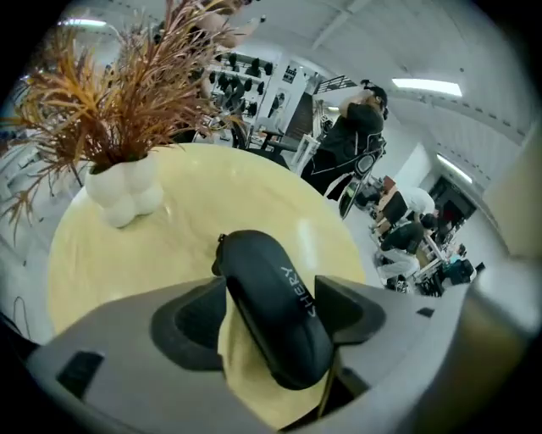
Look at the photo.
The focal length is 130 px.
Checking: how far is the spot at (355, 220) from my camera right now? About 2049 mm.
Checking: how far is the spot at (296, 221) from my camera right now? About 250 mm.
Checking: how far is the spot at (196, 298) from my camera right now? About 48 mm.
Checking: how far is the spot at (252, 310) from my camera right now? About 85 mm.
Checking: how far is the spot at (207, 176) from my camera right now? About 243 mm.
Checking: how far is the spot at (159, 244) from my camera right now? About 122 mm.
